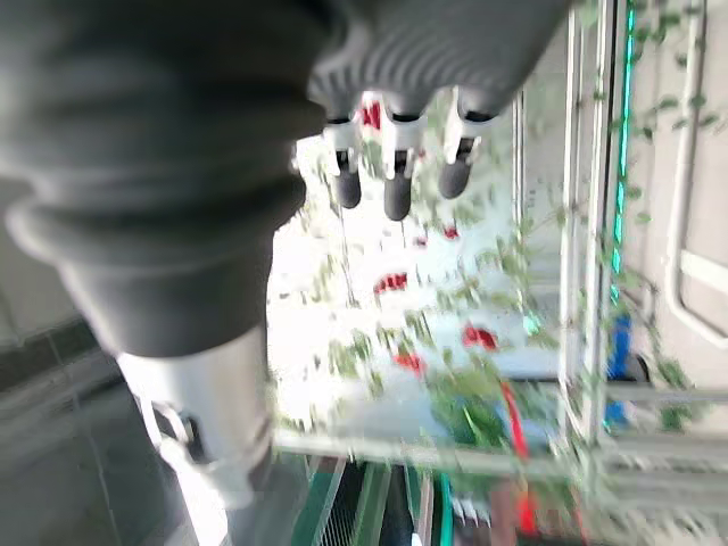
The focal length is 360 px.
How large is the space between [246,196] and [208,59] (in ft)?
0.177

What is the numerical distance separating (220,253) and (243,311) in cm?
3.3

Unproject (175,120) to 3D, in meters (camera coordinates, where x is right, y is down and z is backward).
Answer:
(-0.030, -0.030, -0.064)

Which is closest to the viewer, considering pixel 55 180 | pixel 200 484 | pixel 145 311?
pixel 55 180

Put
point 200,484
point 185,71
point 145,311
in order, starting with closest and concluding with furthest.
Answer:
point 185,71 → point 145,311 → point 200,484

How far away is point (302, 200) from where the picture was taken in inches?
5.54

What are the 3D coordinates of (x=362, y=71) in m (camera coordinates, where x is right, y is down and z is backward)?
(0.005, -0.063, -0.105)

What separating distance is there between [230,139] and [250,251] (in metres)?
0.064

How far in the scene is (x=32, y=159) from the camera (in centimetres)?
7.4

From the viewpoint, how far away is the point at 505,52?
0.100 meters

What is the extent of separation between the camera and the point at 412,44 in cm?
9.7

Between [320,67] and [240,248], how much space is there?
6.0 centimetres

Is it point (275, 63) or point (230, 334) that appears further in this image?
point (230, 334)

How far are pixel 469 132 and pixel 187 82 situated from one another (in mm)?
117

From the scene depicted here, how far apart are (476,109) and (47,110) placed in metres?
0.123

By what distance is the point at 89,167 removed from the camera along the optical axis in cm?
6.5

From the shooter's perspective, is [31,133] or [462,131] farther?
[462,131]

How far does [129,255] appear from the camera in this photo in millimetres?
108

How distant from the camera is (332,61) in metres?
0.099

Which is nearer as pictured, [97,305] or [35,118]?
[35,118]

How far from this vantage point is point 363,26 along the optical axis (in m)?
0.089

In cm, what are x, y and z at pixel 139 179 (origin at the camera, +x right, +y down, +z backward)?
(-4.6, -2.5, -8.0)

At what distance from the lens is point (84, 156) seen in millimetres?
63
